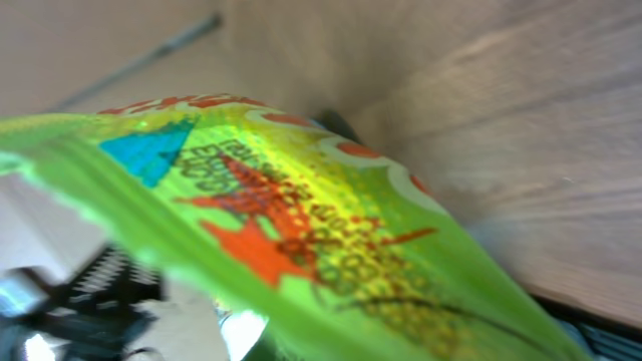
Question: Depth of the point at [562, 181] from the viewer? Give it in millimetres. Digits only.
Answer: 315

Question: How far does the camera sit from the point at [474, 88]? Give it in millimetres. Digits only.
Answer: 331

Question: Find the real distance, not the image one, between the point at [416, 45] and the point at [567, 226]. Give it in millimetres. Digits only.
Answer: 252

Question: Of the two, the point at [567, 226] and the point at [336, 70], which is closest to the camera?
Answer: point at [567, 226]

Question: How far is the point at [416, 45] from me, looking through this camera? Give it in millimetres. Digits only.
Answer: 356

